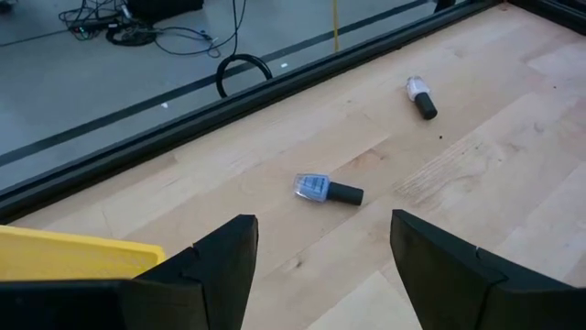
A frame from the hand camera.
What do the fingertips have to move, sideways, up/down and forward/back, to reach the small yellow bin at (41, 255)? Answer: 179 millimetres left, then 66 millimetres down, then 67 millimetres forward.
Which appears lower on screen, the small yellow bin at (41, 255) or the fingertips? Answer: The small yellow bin at (41, 255).
